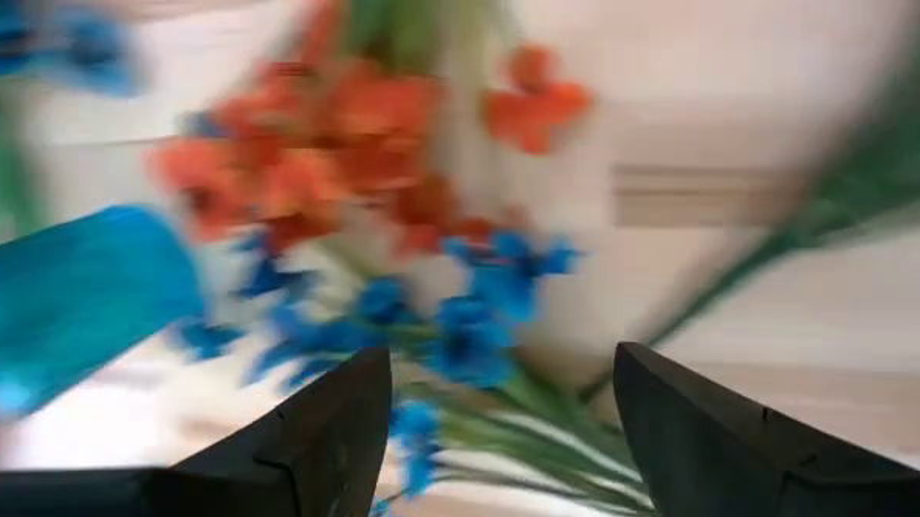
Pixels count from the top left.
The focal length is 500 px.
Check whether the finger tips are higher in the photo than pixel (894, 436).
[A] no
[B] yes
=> B
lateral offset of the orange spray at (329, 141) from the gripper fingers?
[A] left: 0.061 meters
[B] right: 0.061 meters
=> A
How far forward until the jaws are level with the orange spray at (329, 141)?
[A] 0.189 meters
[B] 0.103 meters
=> B
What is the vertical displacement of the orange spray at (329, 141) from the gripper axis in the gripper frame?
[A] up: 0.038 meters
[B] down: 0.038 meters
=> A
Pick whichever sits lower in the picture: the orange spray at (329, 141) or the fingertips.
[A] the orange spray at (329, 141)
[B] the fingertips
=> B
